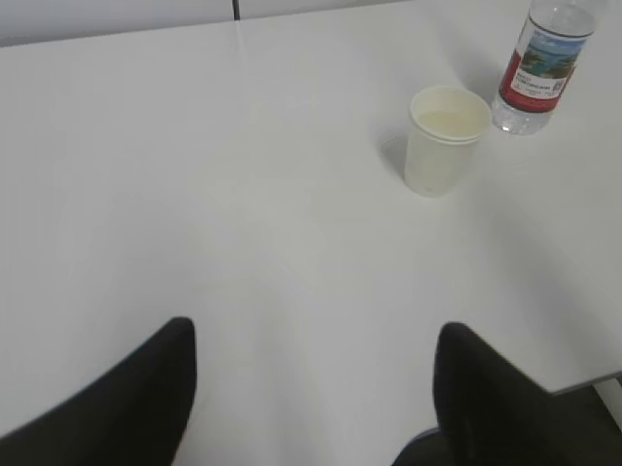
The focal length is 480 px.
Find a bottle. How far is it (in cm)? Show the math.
Pixel: (543, 60)
Edges: (514, 52), (572, 75)
Apparent size = sqrt((572 - 514)**2 + (75 - 52)**2) = 62 px
Physical size ~ 5.9 cm
Distance = focal length * physical size / apparent size = 480 * 5.9 / 62 = 45.7 cm
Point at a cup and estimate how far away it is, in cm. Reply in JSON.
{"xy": [445, 138], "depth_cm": 39.9}
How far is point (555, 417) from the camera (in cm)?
7.9
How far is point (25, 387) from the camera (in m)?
0.333
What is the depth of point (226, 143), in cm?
50.7
